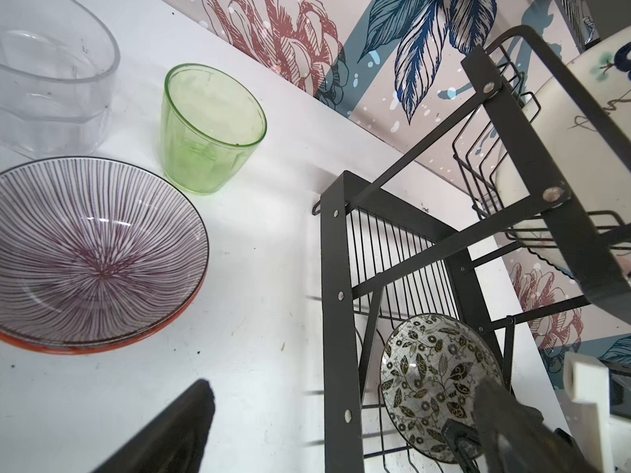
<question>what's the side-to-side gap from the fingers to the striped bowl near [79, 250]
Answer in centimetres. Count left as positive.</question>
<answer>17.9</answer>
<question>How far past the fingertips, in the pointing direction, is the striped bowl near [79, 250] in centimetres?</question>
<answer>10.3</answer>
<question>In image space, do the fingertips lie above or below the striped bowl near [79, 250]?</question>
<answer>below</answer>
